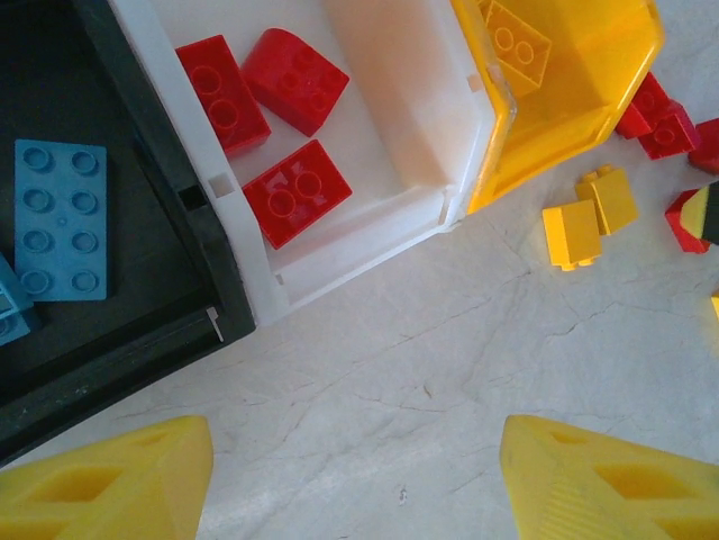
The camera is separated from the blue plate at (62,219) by 17.5 cm.
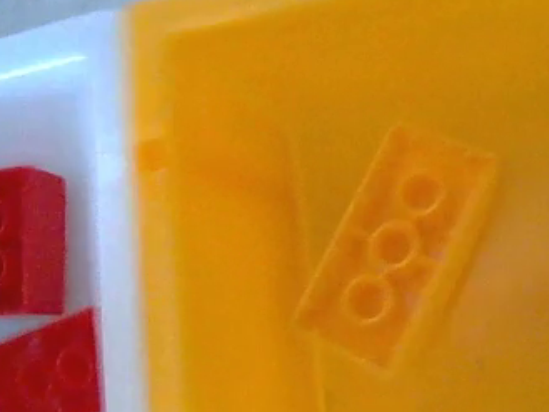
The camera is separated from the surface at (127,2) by 25.5 cm.
